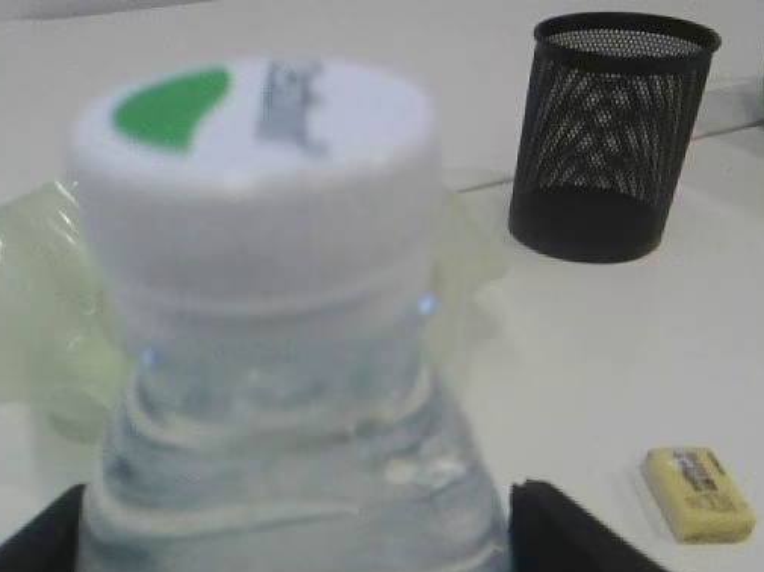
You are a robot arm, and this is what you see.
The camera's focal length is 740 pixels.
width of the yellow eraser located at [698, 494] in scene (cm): 2.6
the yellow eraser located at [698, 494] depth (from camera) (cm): 24.0
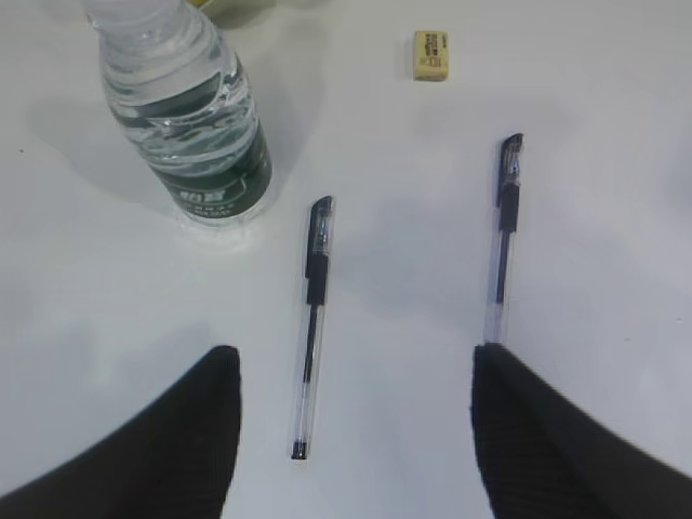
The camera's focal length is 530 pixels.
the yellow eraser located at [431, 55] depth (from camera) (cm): 35.7
